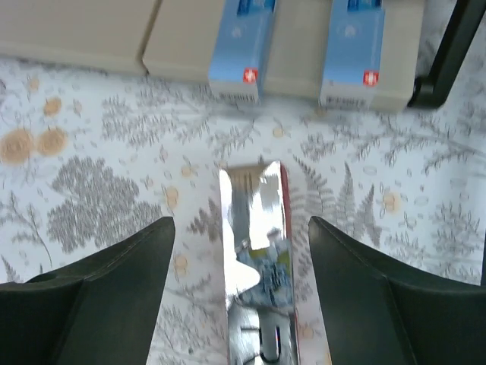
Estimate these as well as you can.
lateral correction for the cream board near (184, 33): left
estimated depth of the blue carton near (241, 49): 21 centimeters
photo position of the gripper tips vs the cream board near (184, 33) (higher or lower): lower
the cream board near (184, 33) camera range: 27 centimeters
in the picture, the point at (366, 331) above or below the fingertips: below
